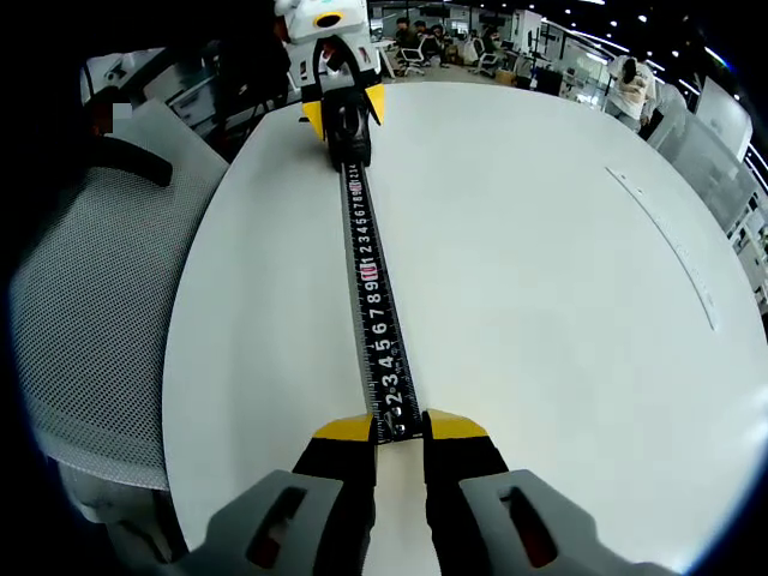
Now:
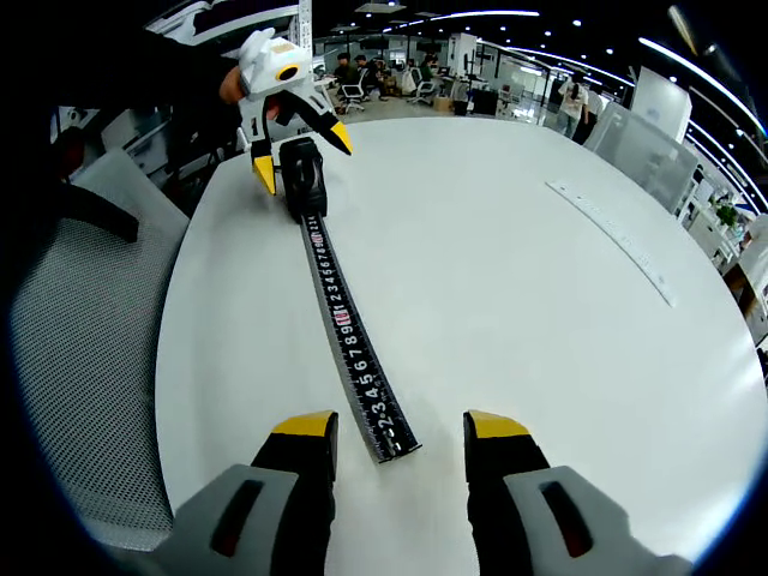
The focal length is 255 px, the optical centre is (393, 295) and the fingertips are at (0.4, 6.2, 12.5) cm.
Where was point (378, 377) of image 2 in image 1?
[396, 345]
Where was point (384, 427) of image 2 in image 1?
[391, 404]
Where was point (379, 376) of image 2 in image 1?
[397, 343]
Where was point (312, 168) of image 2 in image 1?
[356, 116]
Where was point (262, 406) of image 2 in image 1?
[277, 357]
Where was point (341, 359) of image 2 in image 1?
[359, 318]
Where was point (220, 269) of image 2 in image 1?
[252, 212]
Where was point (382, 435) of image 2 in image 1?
[387, 414]
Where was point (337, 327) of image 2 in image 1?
[361, 281]
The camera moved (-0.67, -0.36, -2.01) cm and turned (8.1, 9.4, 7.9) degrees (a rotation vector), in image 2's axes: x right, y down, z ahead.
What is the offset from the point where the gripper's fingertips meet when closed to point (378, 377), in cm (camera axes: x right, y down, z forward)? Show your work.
Match in image 1: (396, 345)
Lens distortion: small
With the camera's turn undone = (396, 345) rotated by (-8.1, -9.4, -7.9) degrees = (363, 386)
Parallax in x = 363 − 378 = -15 px
Pixels from centre = 363 − 393 = -30 px
Depth = (focal length × move right − pixels from centre × move ahead) ÷ parallax = (255 × (-0.67) − (-30) × (-2.01)) ÷ (-15) = (-170.85 − 60.3) ÷ (-15) = -231.15 ÷ (-15) = 15.4 cm
Right of the camera = (x − centre x) × depth ÷ focal length = (378 − 393) × 15.4 ÷ 255 = -0.9 cm
Down from the camera = (y − centre y) × depth ÷ focal length = (377 − 295) × 15.4 ÷ 255 = 5.0 cm
From the fingertips = (right, down, depth) − fingertips = (-0.9, 5.0, 15.4) − (0.4, 6.2, 12.5) = (-1.3, -1.2, 2.9) cm
Is that point where the fingertips would close? no
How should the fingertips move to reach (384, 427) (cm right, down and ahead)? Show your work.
Match in image 1: (391, 404)
Lens distortion: too large to triangulate
Depth ≈ 13.1 cm
Right of the camera ≈ -0.5 cm
Down from the camera ≈ 7.5 cm
From the fingertips = (right, down, depth) − fingertips = (-0.5, 7.5, 13.1) − (0.4, 6.2, 12.5) = (-0.9, 1.3, 0.6) cm
Is that point where the fingertips would close? maybe
